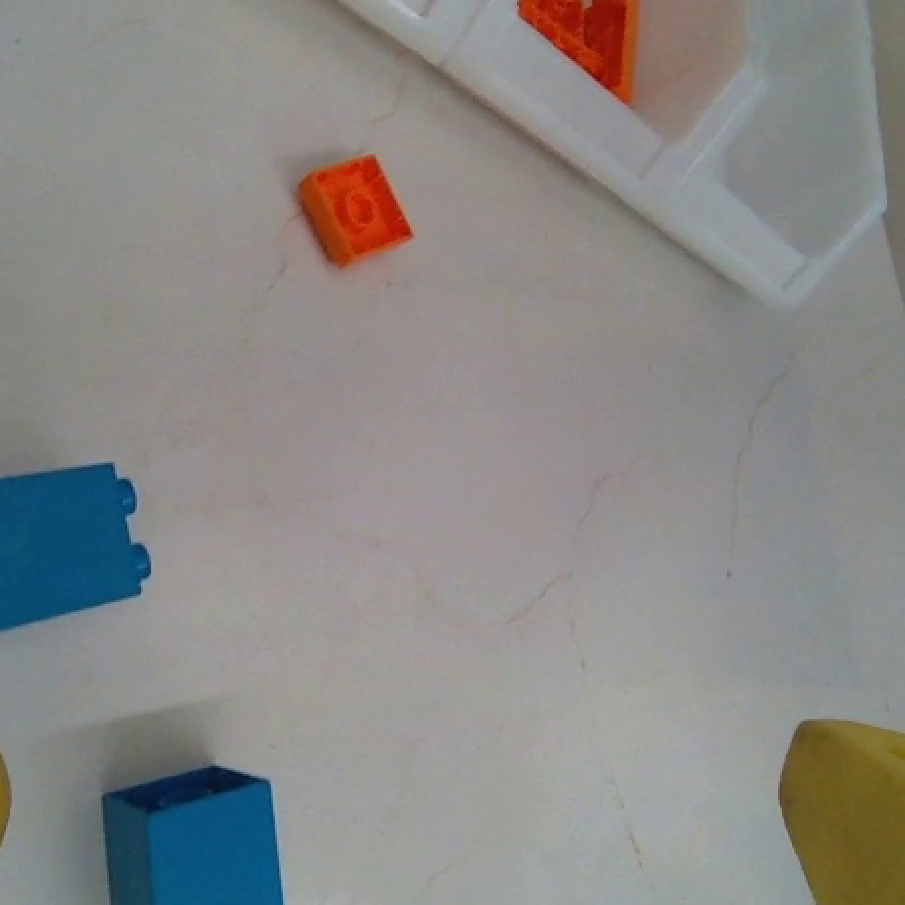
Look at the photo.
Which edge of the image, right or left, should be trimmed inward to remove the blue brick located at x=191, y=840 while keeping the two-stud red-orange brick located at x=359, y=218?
Left

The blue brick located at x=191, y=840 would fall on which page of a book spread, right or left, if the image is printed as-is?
Left

